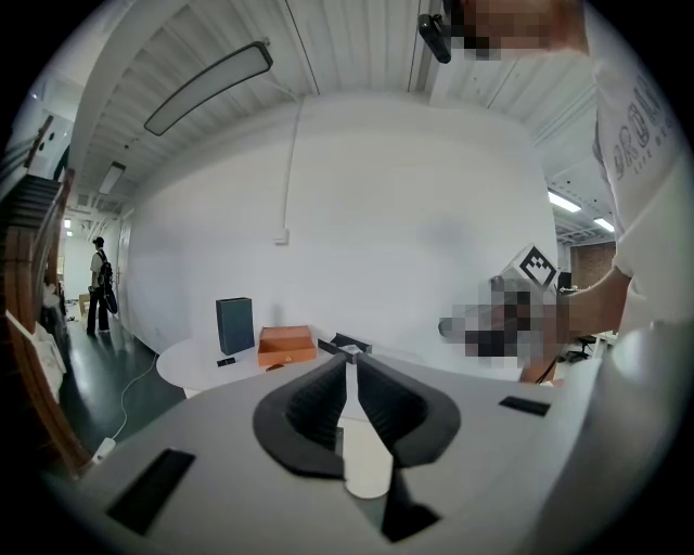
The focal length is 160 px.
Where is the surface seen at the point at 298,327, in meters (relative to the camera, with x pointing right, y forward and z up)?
(-0.267, 0.834, -0.279)

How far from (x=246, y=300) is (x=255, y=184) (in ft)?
2.657

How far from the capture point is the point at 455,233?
775 mm

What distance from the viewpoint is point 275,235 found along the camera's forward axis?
881 millimetres

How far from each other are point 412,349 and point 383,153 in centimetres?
114.1

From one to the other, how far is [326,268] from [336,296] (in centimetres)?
16.2

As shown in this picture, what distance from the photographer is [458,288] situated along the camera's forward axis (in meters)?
0.773

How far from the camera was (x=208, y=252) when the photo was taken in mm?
1002

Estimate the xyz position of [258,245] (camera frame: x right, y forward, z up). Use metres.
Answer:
(-0.562, 0.938, 0.191)

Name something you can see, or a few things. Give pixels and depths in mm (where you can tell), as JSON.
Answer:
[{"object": "upright dark blue box", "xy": [233, 325], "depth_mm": 610}, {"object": "distant person", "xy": [100, 284]}]

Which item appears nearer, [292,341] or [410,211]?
[292,341]

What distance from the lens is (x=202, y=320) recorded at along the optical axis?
1008 millimetres

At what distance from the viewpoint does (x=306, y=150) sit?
2.947ft

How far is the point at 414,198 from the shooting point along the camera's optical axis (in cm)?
80.7

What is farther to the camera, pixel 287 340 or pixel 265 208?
pixel 265 208

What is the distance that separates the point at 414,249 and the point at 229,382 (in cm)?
97.3

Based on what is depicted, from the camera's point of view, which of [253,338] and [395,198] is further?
[395,198]

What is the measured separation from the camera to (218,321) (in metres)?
0.584
